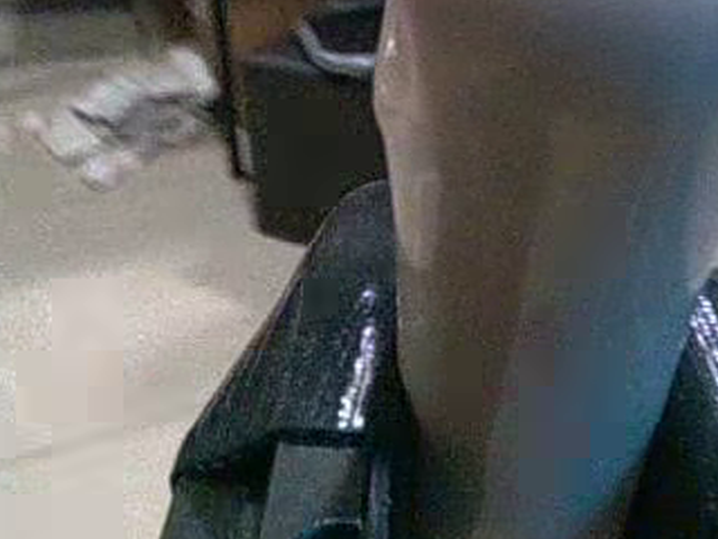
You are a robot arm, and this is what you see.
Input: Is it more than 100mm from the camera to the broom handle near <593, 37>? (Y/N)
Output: N
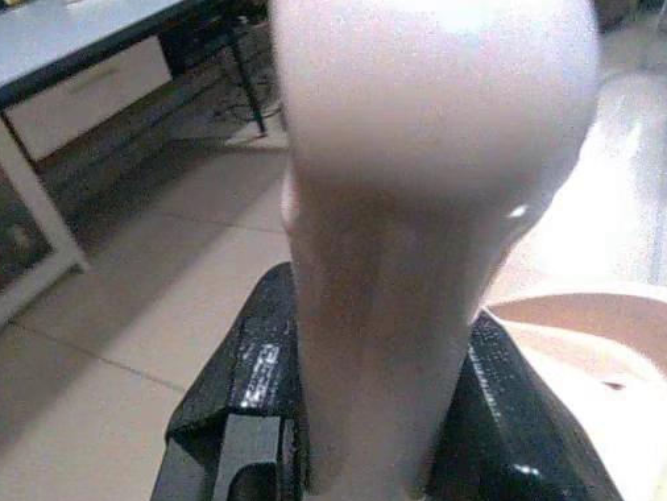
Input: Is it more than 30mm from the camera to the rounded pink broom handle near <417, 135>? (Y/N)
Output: Y
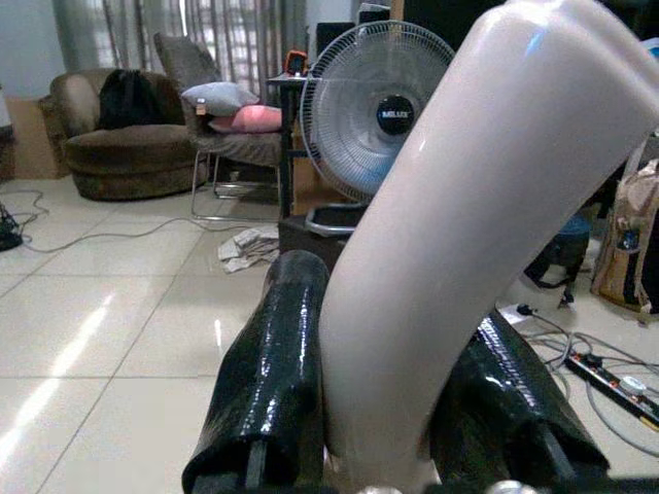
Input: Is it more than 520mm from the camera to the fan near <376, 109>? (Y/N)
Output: Y
